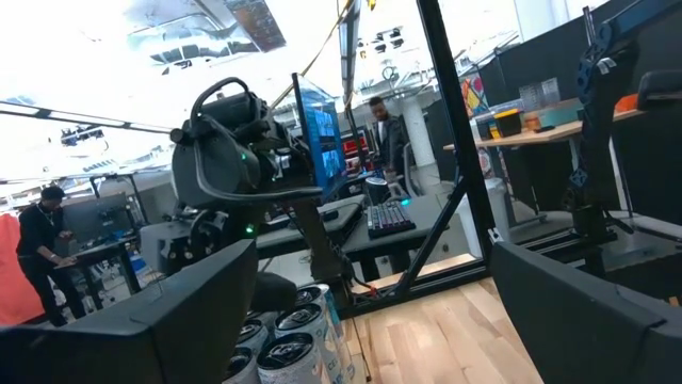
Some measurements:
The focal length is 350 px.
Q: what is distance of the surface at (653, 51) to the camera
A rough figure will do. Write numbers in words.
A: two hundred thirty-six centimetres
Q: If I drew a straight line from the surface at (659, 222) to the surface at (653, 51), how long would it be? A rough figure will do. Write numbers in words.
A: one hundred thirty-one centimetres
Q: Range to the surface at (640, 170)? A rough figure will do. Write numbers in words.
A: two hundred eighty-one centimetres
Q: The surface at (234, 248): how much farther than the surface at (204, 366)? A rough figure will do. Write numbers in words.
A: two centimetres
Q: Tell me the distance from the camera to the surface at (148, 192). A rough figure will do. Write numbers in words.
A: four hundred seventy-five centimetres
